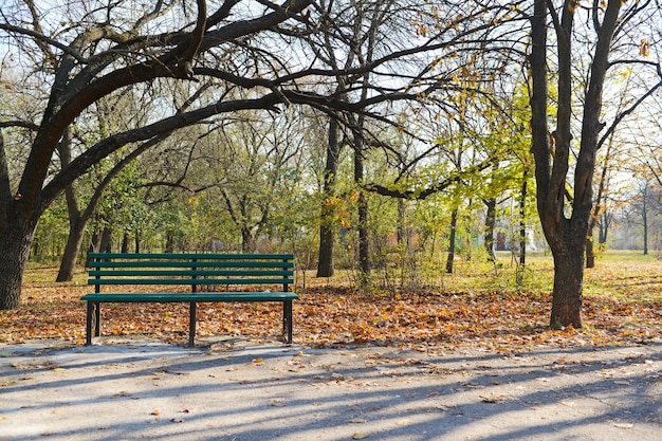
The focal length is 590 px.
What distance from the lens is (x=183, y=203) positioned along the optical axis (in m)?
26.7

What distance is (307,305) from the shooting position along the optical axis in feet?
35.8

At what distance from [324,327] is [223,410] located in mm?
3969

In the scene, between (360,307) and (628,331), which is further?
(360,307)

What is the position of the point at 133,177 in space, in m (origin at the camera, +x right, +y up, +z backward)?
(-6.73, 1.48, -20.20)

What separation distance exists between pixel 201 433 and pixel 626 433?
2.56m

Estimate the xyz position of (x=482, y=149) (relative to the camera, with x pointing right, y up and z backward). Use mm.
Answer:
(2907, 1357, -11344)

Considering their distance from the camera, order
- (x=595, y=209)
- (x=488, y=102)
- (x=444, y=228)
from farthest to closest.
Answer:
(x=595, y=209), (x=444, y=228), (x=488, y=102)

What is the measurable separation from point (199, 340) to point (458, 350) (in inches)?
110

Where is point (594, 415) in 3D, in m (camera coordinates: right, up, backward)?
(1.76, -1.30, -3.95)

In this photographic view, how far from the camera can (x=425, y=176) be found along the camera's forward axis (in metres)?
12.9

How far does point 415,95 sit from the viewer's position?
28.8ft

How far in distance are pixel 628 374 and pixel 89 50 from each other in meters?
10.2

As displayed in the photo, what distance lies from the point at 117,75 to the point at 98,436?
6.64 metres

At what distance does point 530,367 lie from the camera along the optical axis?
211 inches

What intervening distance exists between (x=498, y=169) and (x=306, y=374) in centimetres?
911

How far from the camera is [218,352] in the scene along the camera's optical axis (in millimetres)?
5895

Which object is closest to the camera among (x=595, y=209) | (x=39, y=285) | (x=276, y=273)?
(x=276, y=273)

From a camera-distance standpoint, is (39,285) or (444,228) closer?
(444,228)

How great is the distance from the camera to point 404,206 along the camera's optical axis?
12.9 meters

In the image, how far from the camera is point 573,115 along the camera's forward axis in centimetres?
1448

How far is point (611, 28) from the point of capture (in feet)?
23.4

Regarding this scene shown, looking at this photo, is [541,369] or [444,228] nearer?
[541,369]
